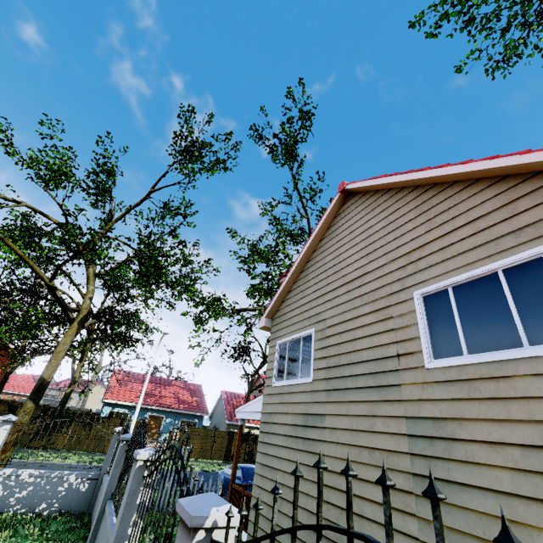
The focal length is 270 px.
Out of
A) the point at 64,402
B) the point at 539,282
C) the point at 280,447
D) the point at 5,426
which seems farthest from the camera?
the point at 64,402

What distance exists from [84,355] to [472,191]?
2834 cm

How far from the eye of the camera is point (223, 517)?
2.06 meters

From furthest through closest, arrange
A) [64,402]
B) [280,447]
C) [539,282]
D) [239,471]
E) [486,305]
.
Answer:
[64,402], [239,471], [280,447], [486,305], [539,282]

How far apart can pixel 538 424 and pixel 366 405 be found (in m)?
2.54

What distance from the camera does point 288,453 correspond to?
6.63m

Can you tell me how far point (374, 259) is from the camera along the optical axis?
634cm

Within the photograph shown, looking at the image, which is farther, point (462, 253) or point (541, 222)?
point (462, 253)

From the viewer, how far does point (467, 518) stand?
3.37 m

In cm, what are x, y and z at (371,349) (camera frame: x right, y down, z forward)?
(204, 161, 555)

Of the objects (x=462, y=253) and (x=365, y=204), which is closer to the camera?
(x=462, y=253)

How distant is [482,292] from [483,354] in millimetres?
939

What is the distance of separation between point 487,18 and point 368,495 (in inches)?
485

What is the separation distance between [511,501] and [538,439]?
2.55ft

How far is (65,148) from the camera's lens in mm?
12492

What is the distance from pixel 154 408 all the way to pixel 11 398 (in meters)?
46.4

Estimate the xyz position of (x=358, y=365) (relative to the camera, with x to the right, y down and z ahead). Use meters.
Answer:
(1.83, 1.97, 5.70)

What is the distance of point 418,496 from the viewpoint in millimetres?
3924

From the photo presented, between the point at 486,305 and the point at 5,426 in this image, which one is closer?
the point at 486,305

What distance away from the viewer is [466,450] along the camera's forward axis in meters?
3.62

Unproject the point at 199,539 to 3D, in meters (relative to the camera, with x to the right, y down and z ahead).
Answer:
(-0.52, 1.95, 1.98)

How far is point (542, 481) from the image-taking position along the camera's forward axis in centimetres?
295

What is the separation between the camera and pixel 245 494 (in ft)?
25.9
